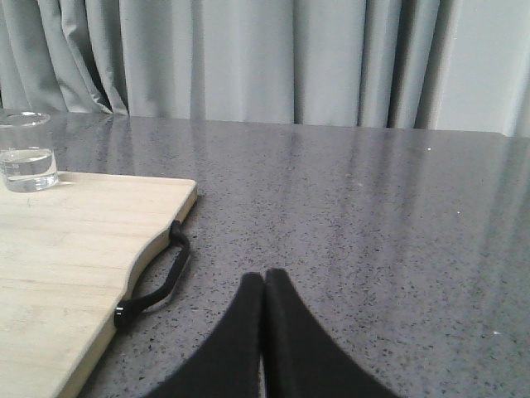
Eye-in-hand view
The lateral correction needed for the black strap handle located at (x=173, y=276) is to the left.
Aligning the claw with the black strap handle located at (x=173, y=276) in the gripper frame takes 6 cm left and 7 cm down.
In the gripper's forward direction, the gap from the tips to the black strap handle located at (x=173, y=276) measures 13 cm.
